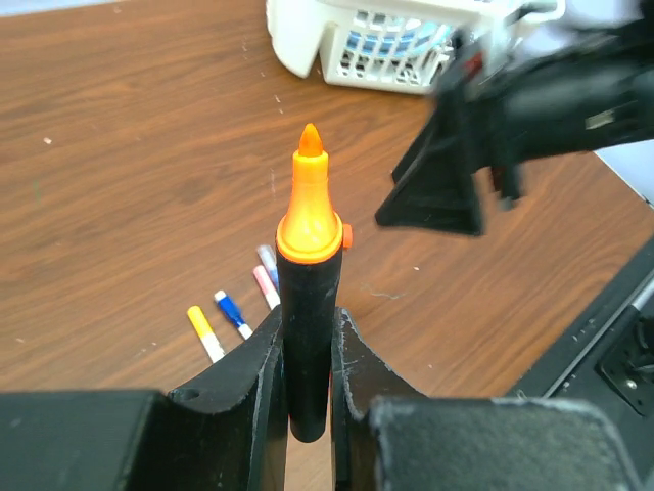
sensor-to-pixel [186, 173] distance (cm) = 44.5
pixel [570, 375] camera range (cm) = 45.0
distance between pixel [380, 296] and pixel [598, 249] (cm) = 35.1
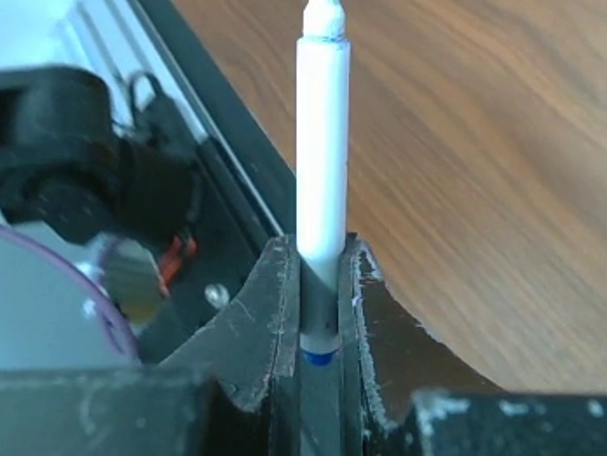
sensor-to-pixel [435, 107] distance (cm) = 37.7
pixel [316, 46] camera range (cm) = 11.1
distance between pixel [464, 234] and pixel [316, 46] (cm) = 25.3
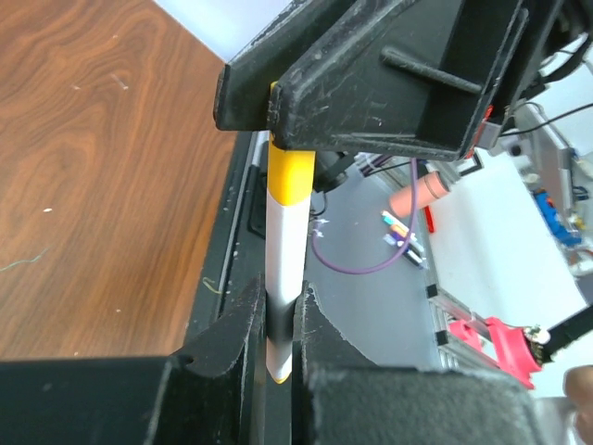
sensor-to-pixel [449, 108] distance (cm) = 11.8
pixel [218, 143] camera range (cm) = 54.5
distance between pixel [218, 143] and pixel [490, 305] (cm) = 239.1
